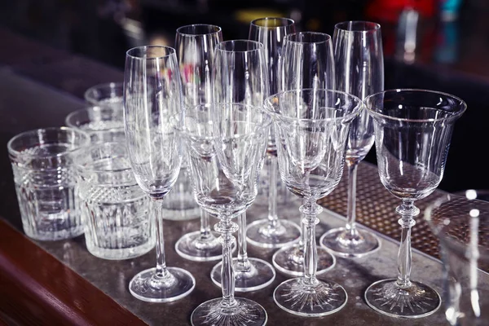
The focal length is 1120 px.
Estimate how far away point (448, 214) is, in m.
0.84
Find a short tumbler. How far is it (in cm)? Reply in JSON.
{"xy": [113, 204], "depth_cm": 100.9}
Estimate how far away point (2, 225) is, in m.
1.07
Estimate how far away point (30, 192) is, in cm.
104.7
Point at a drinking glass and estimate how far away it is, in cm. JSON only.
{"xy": [153, 156], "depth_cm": 92.9}
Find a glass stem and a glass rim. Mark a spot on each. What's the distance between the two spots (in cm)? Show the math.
Glass stem: pixel (226, 260), depth ≈ 90.0 cm
Glass rim: pixel (416, 90), depth ≈ 92.9 cm
Gap in the image plane ≈ 20.8 cm
Depth gap = 92.9 - 90.0 = 2.9 cm
Distance = sqrt(gap in the image plane^2 + depth gap^2) = sqrt(20.8^2 + 2.9^2) = 21.0 cm
